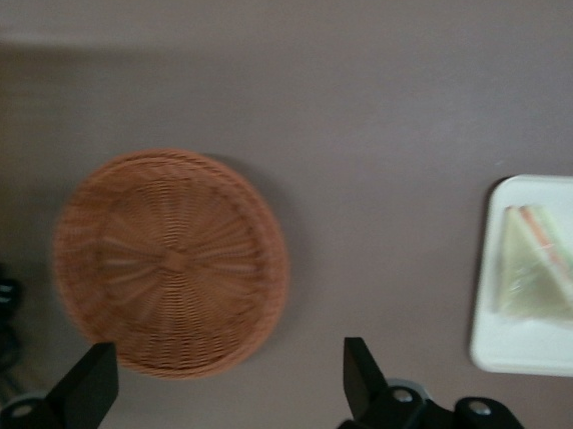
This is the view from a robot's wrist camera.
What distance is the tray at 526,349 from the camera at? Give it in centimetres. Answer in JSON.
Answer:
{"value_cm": 52.4}
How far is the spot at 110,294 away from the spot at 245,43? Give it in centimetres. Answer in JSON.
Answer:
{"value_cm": 37.7}
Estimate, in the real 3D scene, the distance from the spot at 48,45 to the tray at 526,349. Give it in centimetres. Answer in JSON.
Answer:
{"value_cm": 74.7}
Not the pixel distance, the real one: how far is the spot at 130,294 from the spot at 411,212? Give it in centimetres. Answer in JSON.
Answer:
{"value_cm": 39.1}
